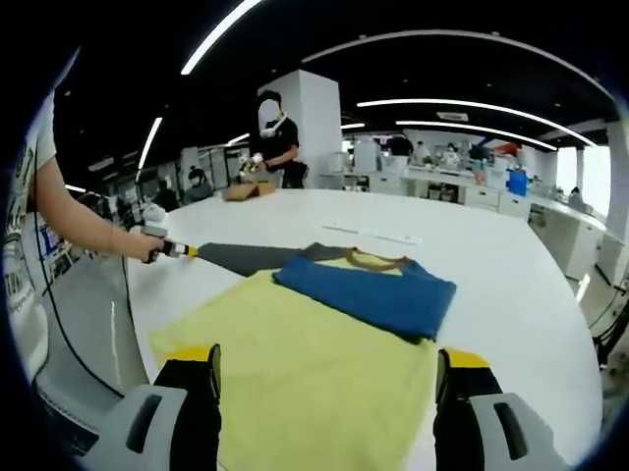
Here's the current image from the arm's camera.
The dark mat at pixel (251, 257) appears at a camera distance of 47.1 centimetres.
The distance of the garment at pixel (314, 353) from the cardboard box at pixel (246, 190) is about 127.6 centimetres.
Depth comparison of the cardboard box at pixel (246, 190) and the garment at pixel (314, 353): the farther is the cardboard box.
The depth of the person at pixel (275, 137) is 148.7 centimetres.
